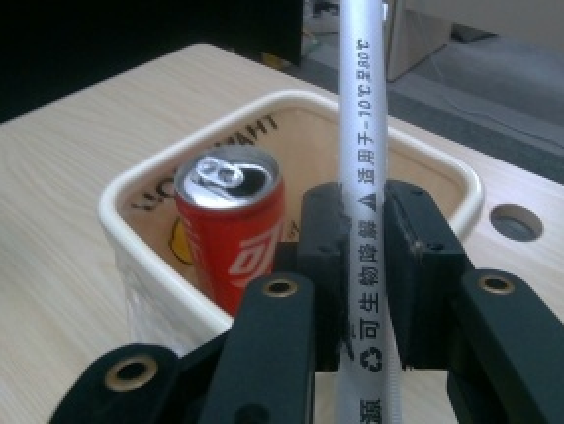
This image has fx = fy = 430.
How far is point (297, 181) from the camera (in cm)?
33.1
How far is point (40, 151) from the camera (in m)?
0.48
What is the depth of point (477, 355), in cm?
6.2
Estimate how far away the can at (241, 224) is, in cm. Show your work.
Real size ≈ 5.1 cm
Opposite edges: (190, 242), (284, 211)
Size in the image = √((284 - 190)² + (242 - 211)²) = 99 px
Depth = focal length · real size / size in the image = 430 · 5.1 / 99 = 22.2 cm
